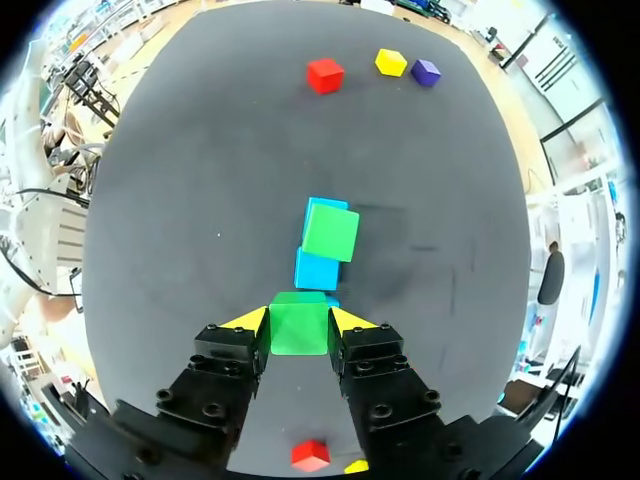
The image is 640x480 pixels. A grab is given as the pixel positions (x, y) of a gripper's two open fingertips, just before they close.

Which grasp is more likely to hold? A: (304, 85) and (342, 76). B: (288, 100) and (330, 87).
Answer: A

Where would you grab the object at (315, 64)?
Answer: [[302, 85], [345, 76]]

